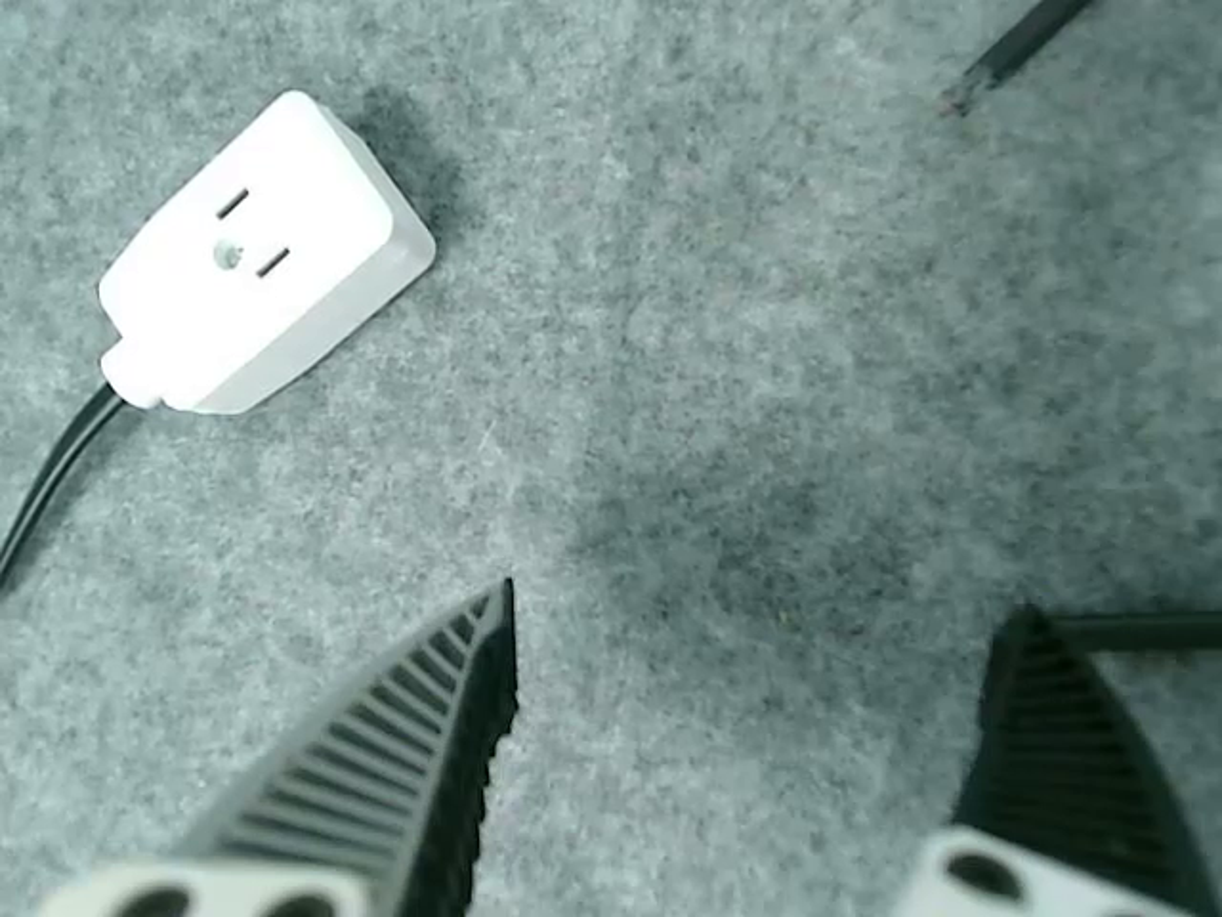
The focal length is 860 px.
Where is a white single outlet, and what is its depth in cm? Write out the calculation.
Position in the image: (270, 255)
Endpoints: (113, 384), (378, 162)
Size in pixels = √((378 − 113)² + (384 − 162)²) = 346 px
Real size ≈ 4.8 cm
Distance from the camera = focal length × real size / size in pixels = 860 × 4.8 / 346 = 11.9 cm
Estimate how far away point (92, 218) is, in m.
0.131
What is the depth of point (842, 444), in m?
0.116
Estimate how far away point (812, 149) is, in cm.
11.6
